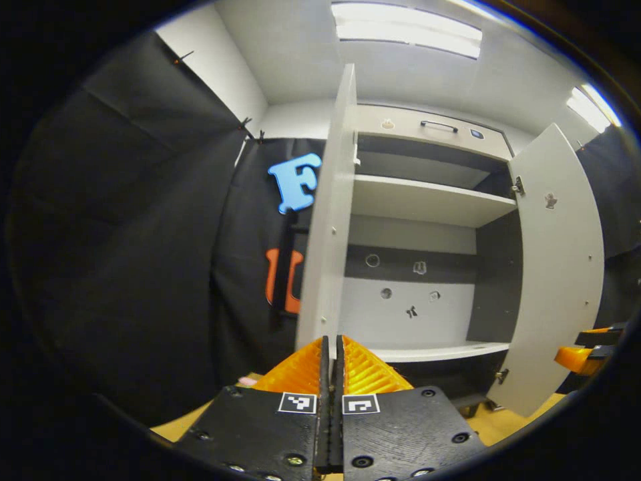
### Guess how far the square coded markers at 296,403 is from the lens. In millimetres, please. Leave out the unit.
61

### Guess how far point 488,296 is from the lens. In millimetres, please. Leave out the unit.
410

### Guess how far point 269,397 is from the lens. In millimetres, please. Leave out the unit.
63

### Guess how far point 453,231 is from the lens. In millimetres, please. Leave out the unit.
515

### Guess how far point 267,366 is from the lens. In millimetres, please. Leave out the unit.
756

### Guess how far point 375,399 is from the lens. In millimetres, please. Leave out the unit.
60

